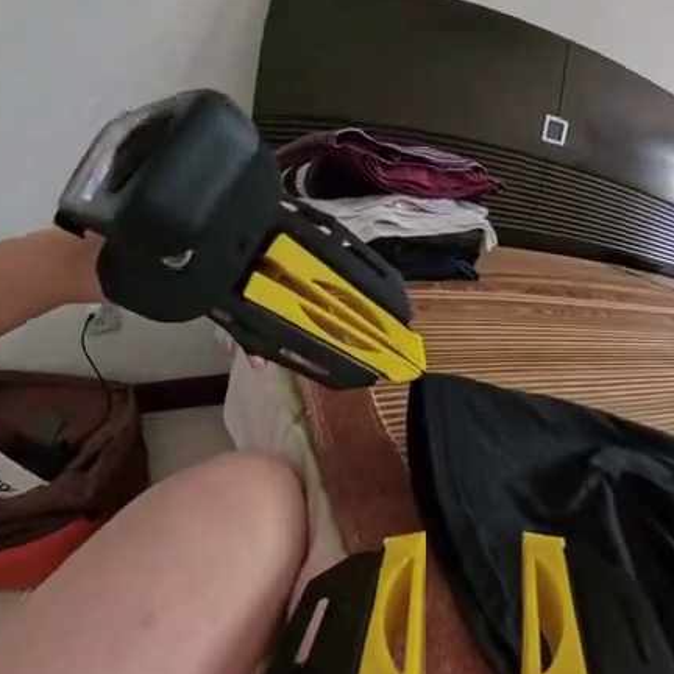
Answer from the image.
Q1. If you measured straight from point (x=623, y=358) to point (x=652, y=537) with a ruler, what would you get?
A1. around 40.5 centimeters

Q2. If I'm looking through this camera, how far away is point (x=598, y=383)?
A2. around 53.0 centimeters

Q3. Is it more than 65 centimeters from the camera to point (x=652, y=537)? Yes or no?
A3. no

